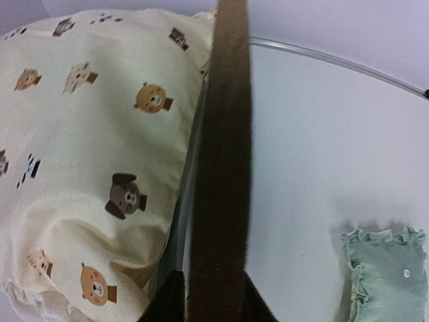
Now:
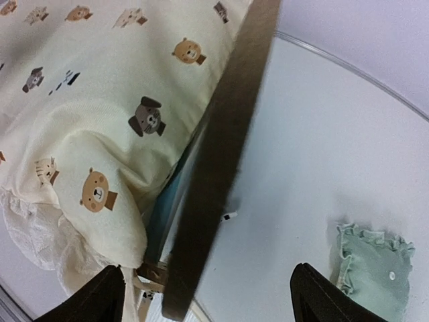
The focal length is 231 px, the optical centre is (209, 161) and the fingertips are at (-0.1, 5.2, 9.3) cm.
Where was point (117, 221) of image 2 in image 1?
[125, 310]
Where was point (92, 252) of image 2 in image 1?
out of view
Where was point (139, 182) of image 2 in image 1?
[136, 266]
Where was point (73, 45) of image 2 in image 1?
[29, 120]
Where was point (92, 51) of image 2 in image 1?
[48, 127]
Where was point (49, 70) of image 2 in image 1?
[12, 152]
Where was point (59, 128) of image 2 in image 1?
[38, 223]
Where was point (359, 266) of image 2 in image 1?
[371, 274]
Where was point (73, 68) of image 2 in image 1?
[33, 151]
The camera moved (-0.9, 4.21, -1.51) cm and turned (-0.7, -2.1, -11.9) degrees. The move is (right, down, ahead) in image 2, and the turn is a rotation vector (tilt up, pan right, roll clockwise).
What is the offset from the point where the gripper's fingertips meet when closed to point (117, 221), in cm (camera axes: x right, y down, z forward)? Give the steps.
Same point in image 1: (125, 310)
Lens distortion: too large to triangulate
Depth by eye ~ 13.6 cm
Right of the camera ~ -5.9 cm
Down from the camera ~ 3.8 cm
Offset = (right, down, depth) - fingertips = (-5.9, 3.8, 13.6) - (-0.1, 5.2, 9.3) = (-5.8, -1.4, 4.3) cm
Would closing now pinch that exact spot? no
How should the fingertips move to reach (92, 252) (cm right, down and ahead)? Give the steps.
Same point in image 1: out of view, so can't triangulate
Depth by eye ~ 14.0 cm
Right of the camera ~ -8.3 cm
Down from the camera ~ 6.4 cm
Offset = (right, down, depth) - fingertips = (-8.3, 6.4, 14.0) - (-0.1, 5.2, 9.3) = (-8.2, 1.2, 4.7) cm
Would closing now pinch that exact spot? no
